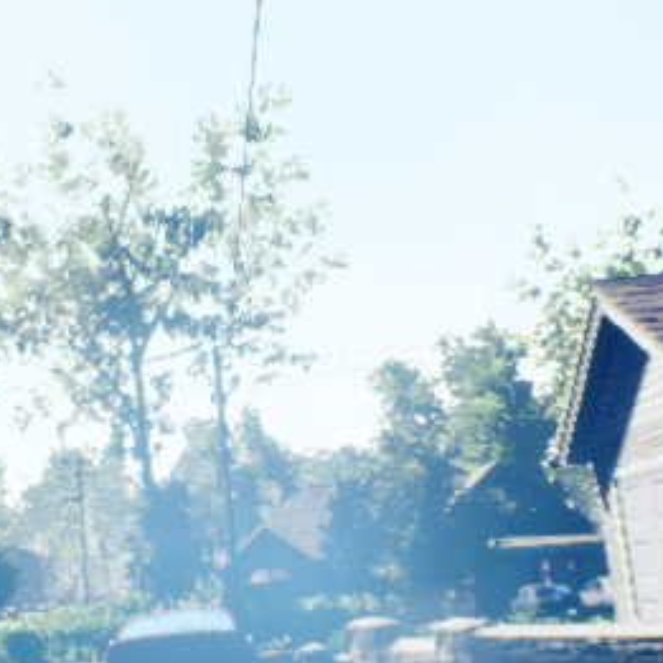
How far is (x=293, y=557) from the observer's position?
41565 millimetres

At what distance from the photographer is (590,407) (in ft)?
49.1

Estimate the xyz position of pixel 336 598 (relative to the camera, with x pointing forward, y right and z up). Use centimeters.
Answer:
(3341, 11, -1140)

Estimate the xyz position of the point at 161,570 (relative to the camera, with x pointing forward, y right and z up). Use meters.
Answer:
(28.93, -6.43, -9.04)

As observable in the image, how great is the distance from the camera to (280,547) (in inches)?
1641

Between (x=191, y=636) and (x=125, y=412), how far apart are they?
28.3 meters

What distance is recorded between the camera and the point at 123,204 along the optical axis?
114 feet

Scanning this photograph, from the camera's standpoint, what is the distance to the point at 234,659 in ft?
29.6

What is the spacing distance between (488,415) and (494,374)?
5.42m

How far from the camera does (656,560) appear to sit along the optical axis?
1323 cm

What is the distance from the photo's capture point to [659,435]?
12901mm

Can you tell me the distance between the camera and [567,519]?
145ft

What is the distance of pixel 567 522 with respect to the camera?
44221 millimetres

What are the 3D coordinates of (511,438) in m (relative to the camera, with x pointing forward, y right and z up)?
(80.04, 16.55, -10.82)
